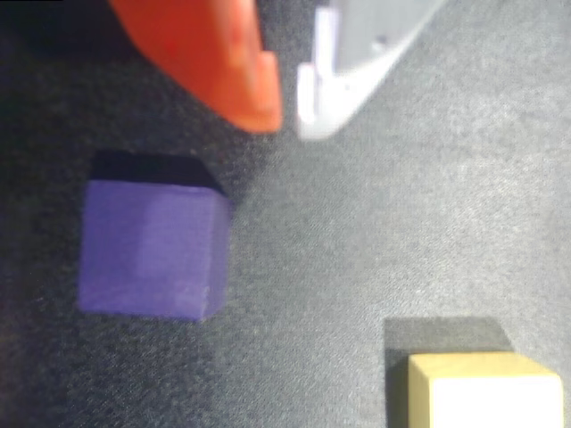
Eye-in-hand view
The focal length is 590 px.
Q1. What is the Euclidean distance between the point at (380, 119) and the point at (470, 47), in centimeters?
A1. 1.9 cm

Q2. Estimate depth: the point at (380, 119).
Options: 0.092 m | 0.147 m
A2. 0.092 m

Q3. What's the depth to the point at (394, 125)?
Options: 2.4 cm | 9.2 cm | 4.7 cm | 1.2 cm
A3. 9.2 cm

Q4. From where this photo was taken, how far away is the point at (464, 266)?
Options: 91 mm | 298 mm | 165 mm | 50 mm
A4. 91 mm

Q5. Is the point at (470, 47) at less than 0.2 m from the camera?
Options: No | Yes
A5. Yes

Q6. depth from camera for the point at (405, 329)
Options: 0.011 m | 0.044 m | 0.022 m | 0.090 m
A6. 0.090 m

